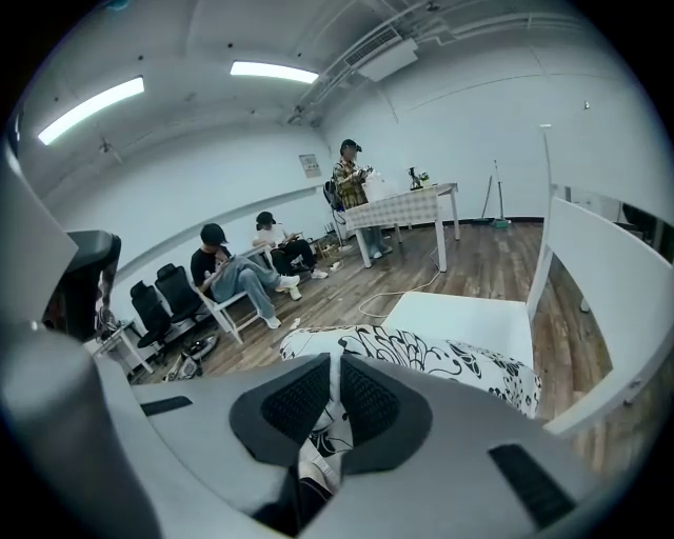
Prompt: What is the distance between the camera and the spot at (336, 141)?
Response: approx. 10.0 ft

Prompt: What distance separates the spot at (387, 150) from the camera?
Response: approx. 8.3 ft

Prompt: Work out how far the spot at (415, 143) is from the camera's viewpoint.
Response: approx. 7.0 ft

Prompt: how far the spot at (314, 146) from the spot at (243, 208)
Response: approx. 7.2 ft

